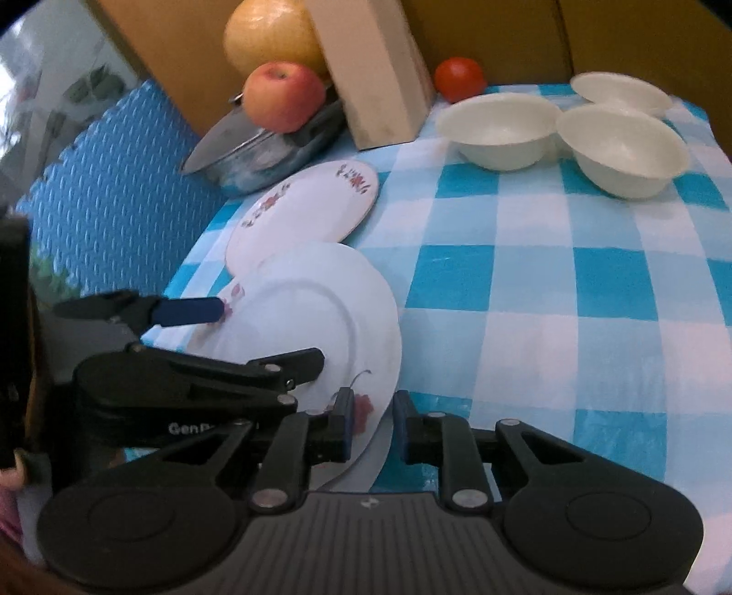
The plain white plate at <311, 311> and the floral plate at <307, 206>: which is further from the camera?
floral plate
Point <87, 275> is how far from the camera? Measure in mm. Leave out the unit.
530
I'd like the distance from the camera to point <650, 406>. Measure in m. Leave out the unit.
0.131
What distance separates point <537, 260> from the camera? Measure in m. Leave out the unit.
0.207
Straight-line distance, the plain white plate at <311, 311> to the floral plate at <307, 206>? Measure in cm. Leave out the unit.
18.1
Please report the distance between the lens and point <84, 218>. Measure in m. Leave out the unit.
0.499
